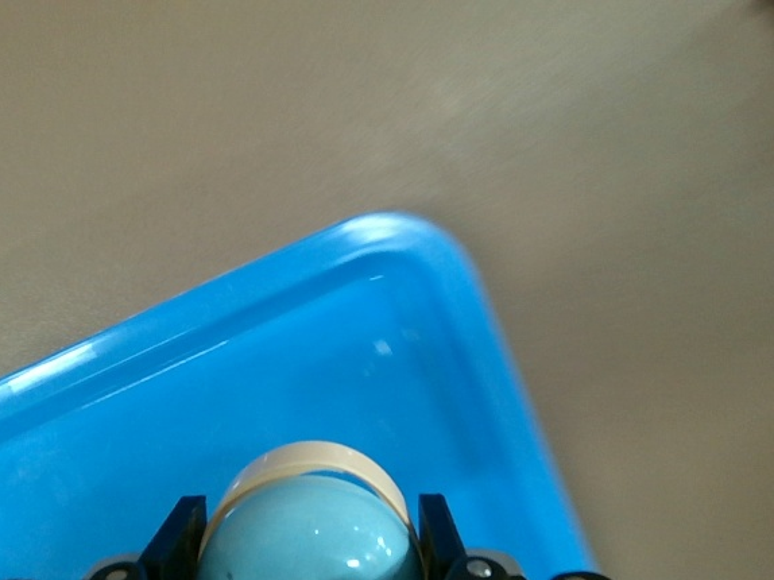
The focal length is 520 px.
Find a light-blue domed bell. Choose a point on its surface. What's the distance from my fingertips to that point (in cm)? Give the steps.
Where the fingertips would meet: pixel (311, 515), depth ≈ 16.4 cm
Light-blue domed bell: pixel (317, 541), depth ≈ 12.1 cm
Forward = object depth − fingertip depth = 12.1 − 16.4 = -4.3 cm
Right of the fingertips ≈ 0.4 cm
Down from the fingertips ≈ -1.0 cm
Total distance = √(forward² + right² + down²) = √((-4.3)² + 0.4² + (-1.0)²) = 4.4 cm
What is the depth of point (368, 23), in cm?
20.7
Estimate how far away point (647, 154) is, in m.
0.222
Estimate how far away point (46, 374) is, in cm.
18.2
